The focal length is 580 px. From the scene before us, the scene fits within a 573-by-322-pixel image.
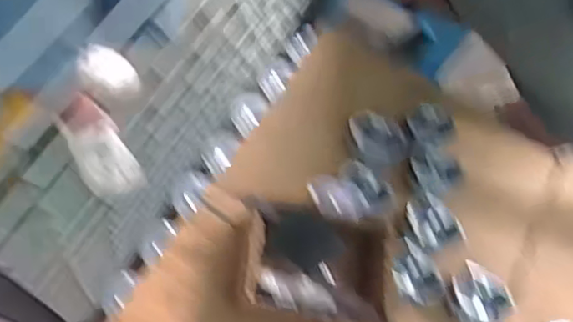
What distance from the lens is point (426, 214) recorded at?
92.8cm

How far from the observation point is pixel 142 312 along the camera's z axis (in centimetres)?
82.5

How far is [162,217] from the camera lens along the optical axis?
2.807 ft

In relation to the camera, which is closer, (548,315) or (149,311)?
(149,311)

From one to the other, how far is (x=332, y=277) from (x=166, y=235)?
241 mm

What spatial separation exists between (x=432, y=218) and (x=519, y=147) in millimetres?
217

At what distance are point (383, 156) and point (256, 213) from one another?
0.238 m

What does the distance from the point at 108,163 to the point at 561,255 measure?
2.665ft

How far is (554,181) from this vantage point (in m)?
1.031

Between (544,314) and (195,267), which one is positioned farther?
(544,314)

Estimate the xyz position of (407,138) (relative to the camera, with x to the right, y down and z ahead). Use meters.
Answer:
(0.174, -0.037, 0.956)

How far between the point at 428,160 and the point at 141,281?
1.545 ft

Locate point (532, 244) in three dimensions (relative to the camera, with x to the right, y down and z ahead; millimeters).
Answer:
(359, 124, 1006)

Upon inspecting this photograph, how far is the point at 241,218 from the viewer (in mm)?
897

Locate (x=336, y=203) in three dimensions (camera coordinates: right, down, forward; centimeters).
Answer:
(5.6, 5.4, 79.1)

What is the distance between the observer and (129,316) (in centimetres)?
82.0

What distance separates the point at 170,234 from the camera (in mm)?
857

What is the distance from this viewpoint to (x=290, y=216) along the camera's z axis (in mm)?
866

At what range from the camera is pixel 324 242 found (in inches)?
34.05

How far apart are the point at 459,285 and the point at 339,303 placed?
0.562 ft

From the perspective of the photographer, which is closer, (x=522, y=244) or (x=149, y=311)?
(x=149, y=311)
